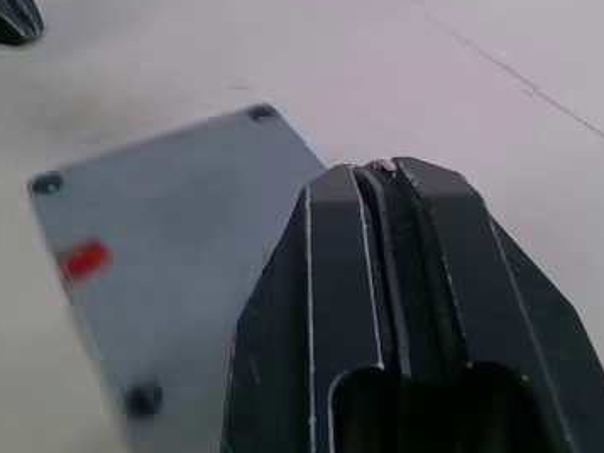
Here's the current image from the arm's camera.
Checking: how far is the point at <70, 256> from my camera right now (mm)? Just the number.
145
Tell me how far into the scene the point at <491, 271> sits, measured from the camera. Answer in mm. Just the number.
67
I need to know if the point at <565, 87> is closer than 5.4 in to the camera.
No.
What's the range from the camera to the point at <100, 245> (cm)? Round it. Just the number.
15
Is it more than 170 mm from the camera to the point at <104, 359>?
No.
